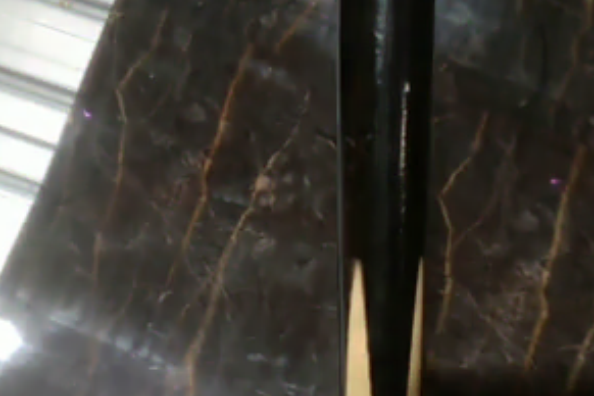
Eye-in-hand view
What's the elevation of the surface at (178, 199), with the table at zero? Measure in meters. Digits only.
0.000
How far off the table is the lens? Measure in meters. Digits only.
0.376
